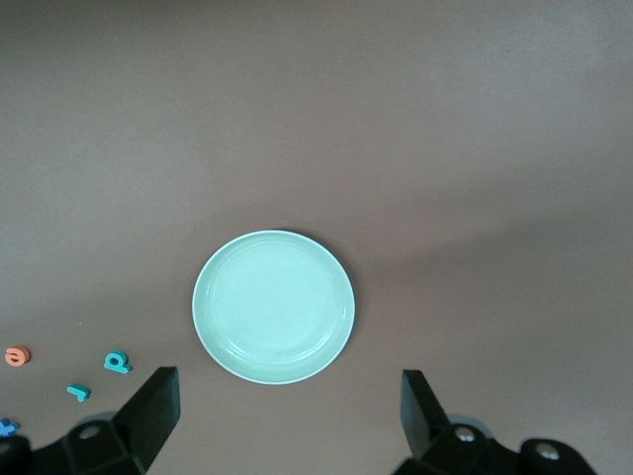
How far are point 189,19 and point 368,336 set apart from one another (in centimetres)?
43.9

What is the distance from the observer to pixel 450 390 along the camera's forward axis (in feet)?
1.689

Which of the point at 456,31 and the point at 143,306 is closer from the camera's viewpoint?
the point at 456,31

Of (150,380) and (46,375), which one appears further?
(46,375)

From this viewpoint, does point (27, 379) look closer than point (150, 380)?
No

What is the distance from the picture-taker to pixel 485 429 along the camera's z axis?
52.5 cm

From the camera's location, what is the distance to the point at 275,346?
498 mm

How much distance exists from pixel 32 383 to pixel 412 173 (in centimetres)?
57.3

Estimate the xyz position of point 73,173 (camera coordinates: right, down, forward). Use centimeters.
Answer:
(-29.8, -7.9, 46.1)

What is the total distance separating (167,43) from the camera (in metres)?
0.435

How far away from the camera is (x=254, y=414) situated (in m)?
0.523

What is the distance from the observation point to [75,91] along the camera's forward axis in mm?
444

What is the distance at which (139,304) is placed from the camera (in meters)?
0.492

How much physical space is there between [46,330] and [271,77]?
1.424ft

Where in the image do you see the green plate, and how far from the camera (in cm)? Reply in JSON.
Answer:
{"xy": [272, 307], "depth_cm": 49.0}

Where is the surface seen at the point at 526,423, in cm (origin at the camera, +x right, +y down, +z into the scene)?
(28.6, 25.4, 52.3)

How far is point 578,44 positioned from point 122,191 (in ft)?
1.853

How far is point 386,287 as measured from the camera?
48.9 centimetres
